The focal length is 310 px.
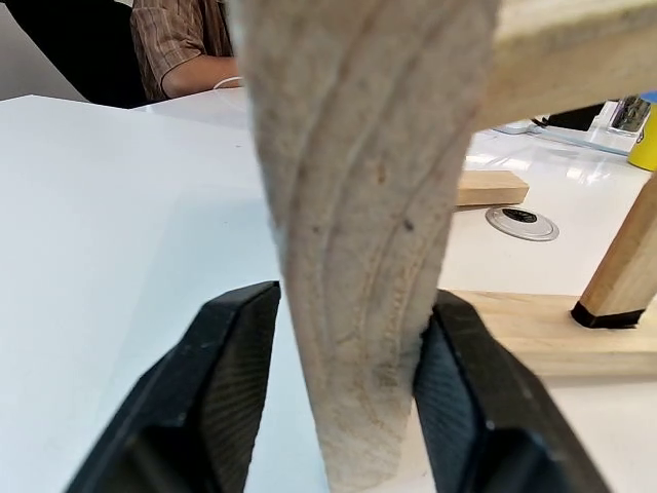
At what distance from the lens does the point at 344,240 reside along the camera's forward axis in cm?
5.8

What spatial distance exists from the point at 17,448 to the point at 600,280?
25.5cm

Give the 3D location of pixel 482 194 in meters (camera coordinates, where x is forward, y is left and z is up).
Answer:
(0.287, -0.137, 0.068)

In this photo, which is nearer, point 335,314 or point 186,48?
point 335,314

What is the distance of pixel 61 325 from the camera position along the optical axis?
15.9cm

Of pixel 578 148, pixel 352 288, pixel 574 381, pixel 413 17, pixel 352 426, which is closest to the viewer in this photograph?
pixel 413 17

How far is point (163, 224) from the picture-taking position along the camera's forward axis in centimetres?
23.7

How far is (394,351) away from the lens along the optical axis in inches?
2.83

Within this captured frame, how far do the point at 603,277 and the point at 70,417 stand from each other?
240 millimetres

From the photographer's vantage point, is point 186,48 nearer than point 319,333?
No

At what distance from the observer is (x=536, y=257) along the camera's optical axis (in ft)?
0.783

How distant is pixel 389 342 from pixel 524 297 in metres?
0.139

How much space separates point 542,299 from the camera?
17.2 centimetres

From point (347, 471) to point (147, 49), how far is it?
2.999ft

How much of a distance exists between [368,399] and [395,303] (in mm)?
30

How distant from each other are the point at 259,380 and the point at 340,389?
0.020 metres

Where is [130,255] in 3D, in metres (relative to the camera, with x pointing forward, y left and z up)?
(0.206, 0.135, 0.009)

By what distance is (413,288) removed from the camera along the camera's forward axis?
0.063m

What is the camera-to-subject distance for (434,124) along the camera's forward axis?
0.049 m

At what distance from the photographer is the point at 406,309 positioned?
66 millimetres

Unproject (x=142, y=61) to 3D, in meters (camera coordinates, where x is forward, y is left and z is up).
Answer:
(0.731, 0.454, 0.489)

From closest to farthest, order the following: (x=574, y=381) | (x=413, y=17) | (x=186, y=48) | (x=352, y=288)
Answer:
(x=413, y=17) → (x=352, y=288) → (x=574, y=381) → (x=186, y=48)

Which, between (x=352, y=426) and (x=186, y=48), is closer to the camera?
(x=352, y=426)
